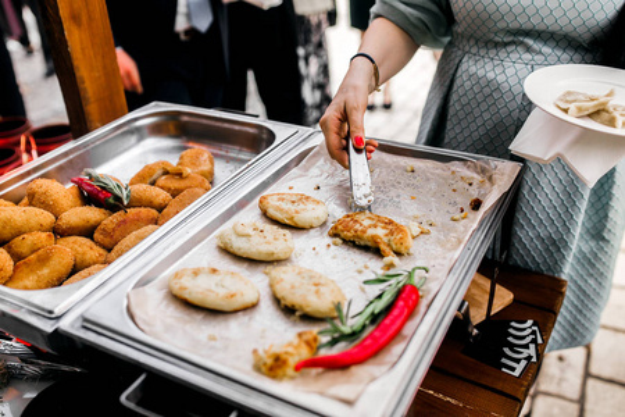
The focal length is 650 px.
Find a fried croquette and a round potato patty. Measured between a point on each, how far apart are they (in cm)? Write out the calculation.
Fried croquette: at (42, 268), depth ≈ 77.4 cm
Round potato patty: at (214, 289), depth ≈ 68.4 cm
Gap across the image ≈ 21.8 cm
Depth gap = 77.4 - 68.4 = 9.0 cm
Distance = √(gap across the image² + depth gap²) = √(21.8² + 9.0²) = 23.6 cm
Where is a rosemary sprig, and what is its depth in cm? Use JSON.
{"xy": [370, 309], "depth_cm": 65.4}
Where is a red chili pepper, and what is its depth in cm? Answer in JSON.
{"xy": [374, 337], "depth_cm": 61.9}
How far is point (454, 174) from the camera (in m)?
0.902
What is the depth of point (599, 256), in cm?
97.7
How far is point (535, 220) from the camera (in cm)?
94.9
